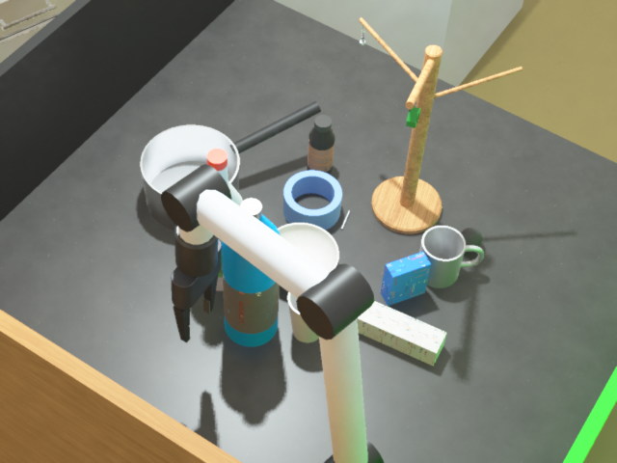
[request] Camera-to-ball located at (x=472, y=236) range, in feet? Round it. Digits only.
[reply] 6
[request] How far from the camera would you say the bottle located at (x=321, y=146) is, in feet? Round it. Digits only.
[reply] 6
[request] Please tell me the depth of the mug located at (x=446, y=248) as seen from the camera. [feet] Round it. Digits only.
[reply] 6
[request] What distance separates the bottle located at (x=321, y=146) from the ball located at (x=472, y=236), in feet? Round it. Digits only.
[reply] 1
